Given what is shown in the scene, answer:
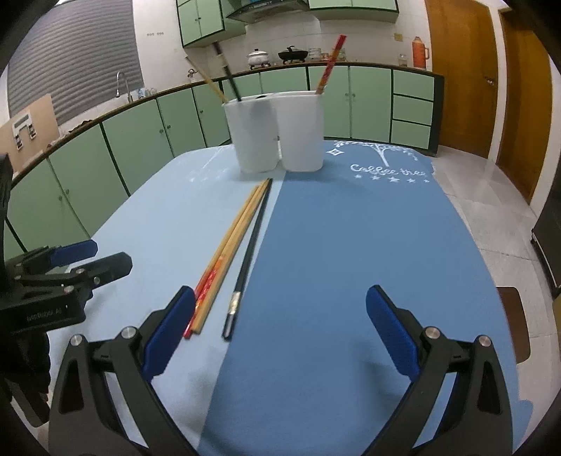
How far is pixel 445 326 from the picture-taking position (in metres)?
0.12

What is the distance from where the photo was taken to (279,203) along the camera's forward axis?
0.882 feet

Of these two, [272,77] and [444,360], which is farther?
[272,77]

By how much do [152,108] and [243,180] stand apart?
1501 millimetres

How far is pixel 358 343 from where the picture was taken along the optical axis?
0.422 feet

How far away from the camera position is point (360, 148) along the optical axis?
0.39 meters

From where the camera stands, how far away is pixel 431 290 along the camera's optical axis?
0.15 m

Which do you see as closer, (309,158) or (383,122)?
(309,158)

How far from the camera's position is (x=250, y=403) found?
104 millimetres

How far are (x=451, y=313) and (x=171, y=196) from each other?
1.327 feet

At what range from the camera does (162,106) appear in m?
1.28

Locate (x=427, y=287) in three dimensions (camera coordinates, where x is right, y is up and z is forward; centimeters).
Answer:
(12.7, -5.0, 15.1)

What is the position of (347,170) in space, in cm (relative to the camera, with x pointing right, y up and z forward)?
(10.4, 9.3, 31.8)

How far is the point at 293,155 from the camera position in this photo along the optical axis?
316 millimetres

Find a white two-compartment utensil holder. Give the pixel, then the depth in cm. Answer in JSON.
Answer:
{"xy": [277, 132], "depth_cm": 30.5}

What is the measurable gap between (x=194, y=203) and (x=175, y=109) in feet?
5.37

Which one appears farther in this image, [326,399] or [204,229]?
[204,229]

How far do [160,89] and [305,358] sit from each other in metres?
2.58

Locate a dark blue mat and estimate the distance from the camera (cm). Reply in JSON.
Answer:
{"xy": [351, 246], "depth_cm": 20.1}
